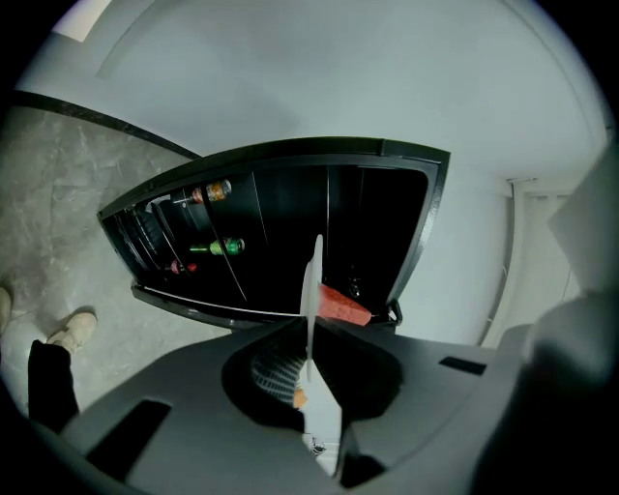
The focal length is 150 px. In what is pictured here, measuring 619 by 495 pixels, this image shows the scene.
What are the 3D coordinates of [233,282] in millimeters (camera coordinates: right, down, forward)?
(-256, 122, 451)

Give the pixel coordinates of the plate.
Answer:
(311,291)

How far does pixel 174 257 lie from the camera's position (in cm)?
47.6

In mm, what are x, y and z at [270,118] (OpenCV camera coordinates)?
(-176, -575, 517)

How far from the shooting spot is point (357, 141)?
0.492 ft

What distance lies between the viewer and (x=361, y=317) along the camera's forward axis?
142mm

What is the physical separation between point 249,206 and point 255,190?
0.060 m

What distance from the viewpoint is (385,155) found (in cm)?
15.3

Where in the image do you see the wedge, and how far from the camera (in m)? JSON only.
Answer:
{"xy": [340, 305], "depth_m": 0.138}

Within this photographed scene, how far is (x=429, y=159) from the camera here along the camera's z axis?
0.478 feet

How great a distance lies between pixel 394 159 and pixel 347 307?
0.188 meters

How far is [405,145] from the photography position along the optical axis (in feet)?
0.465

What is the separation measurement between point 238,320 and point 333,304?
0.354 m

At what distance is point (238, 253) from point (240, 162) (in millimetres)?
406

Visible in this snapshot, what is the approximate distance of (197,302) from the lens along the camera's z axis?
398 mm

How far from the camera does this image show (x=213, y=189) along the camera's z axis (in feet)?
1.243
